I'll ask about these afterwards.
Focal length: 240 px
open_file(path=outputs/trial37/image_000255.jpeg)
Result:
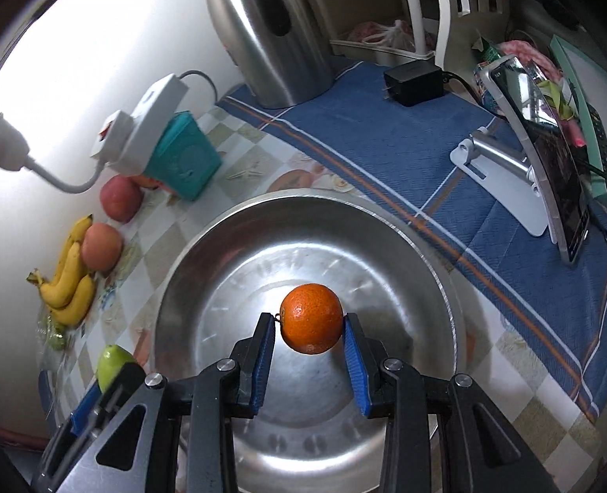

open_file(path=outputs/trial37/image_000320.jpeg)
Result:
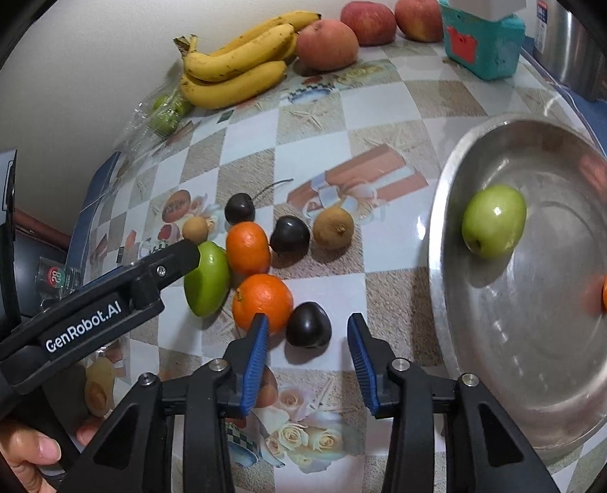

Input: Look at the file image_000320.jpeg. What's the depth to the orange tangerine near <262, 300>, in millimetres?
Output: The orange tangerine near <262, 300> sits about 134 mm away.
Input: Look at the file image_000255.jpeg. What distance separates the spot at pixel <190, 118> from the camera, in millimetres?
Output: It's roughly 213 mm from the lens.
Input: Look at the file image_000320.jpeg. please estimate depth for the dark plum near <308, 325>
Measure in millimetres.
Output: I'd say 128 mm.
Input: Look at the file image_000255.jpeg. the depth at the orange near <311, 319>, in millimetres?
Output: I'd say 108 mm.
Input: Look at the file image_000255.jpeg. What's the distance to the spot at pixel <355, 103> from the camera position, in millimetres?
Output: Close to 255 mm.
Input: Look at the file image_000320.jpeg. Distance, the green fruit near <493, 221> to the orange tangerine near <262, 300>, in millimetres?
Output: Around 136 mm, point to point.
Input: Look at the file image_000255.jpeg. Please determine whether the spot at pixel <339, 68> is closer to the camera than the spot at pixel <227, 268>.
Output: No
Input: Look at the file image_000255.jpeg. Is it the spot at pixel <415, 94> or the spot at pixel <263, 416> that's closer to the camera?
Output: It looks like the spot at pixel <263, 416> is nearer.
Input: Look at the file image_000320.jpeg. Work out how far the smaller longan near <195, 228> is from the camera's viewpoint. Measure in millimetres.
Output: The depth is 198 mm.
